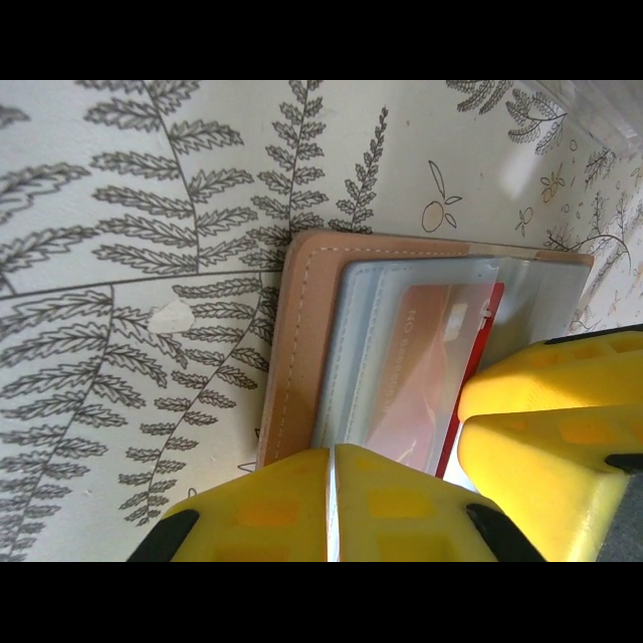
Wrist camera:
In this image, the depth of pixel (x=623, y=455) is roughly 79 mm.
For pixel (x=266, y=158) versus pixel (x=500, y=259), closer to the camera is pixel (x=266, y=158).
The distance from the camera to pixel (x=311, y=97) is 67 mm.
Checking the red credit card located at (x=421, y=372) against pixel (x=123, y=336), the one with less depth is pixel (x=123, y=336).
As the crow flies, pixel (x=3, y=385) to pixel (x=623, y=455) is 110 mm.
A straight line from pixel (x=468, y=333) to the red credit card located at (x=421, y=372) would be 21 mm long.
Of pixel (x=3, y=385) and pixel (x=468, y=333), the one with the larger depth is pixel (x=468, y=333).
